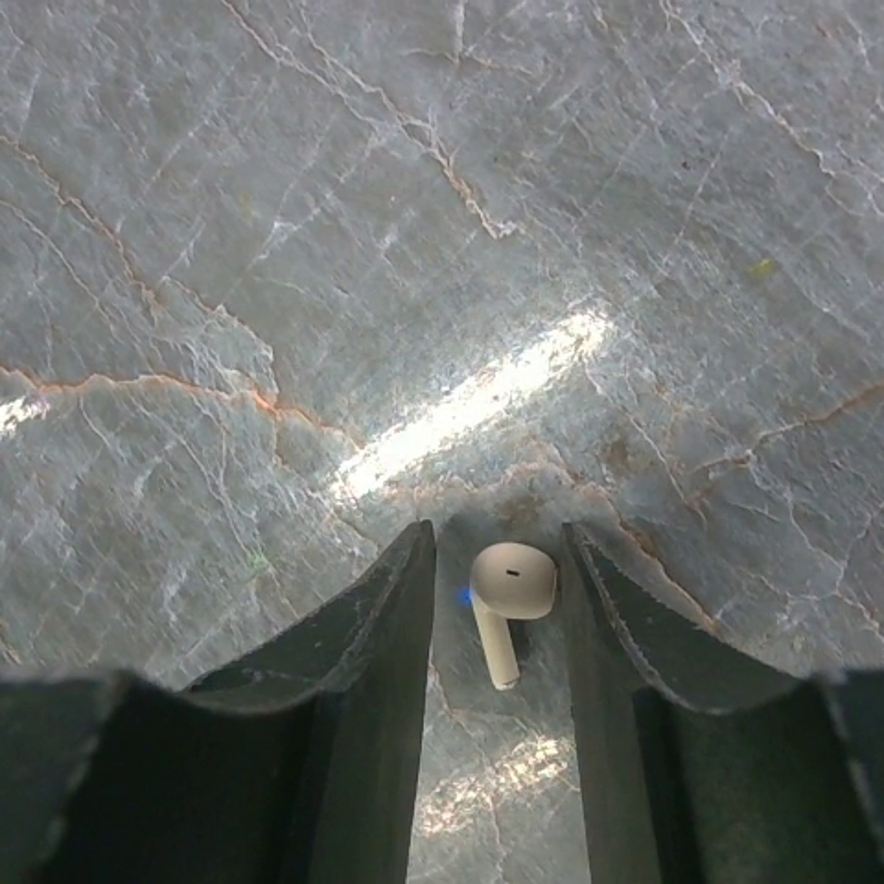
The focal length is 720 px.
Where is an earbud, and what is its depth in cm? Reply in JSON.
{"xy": [512, 579], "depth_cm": 14.6}
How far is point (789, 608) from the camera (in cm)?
14.5
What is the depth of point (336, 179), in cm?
16.2
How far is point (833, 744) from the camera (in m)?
0.035
